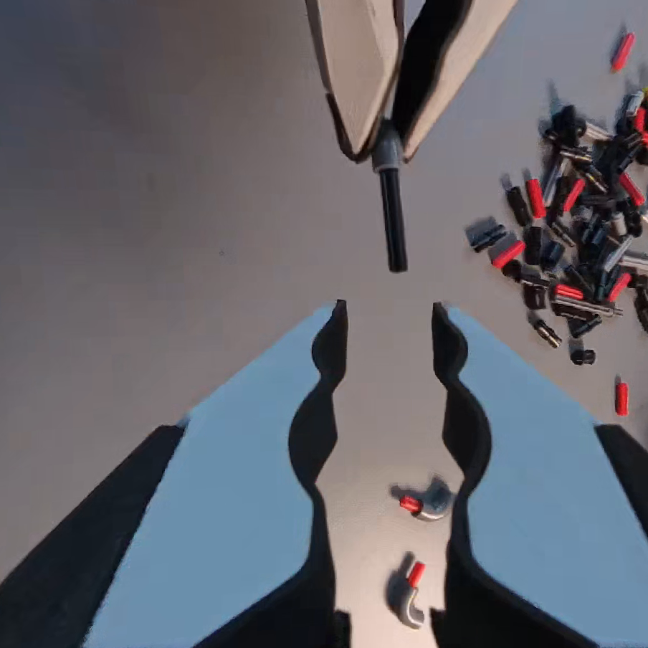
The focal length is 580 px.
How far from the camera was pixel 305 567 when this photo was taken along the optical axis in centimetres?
7.0

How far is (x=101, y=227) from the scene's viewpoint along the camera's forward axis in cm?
18.2

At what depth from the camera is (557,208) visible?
9.39 inches

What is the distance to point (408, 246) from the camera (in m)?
0.22

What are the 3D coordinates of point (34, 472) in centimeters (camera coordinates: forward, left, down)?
(17.8, 8.2, 4.4)

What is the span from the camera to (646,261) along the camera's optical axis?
26.1cm

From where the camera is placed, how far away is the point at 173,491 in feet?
0.28

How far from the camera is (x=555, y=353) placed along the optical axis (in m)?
0.25

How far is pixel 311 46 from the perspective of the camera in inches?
7.93

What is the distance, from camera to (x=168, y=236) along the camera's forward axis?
18.8 cm
